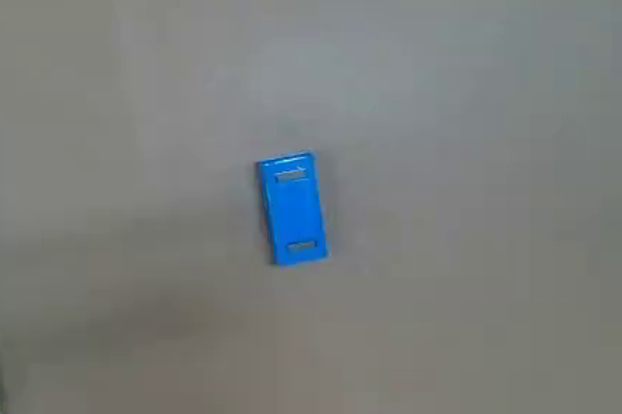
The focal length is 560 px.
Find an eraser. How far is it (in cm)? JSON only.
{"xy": [291, 208], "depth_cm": 56.4}
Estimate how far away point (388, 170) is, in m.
0.587
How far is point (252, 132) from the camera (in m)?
0.581
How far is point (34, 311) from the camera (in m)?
0.613
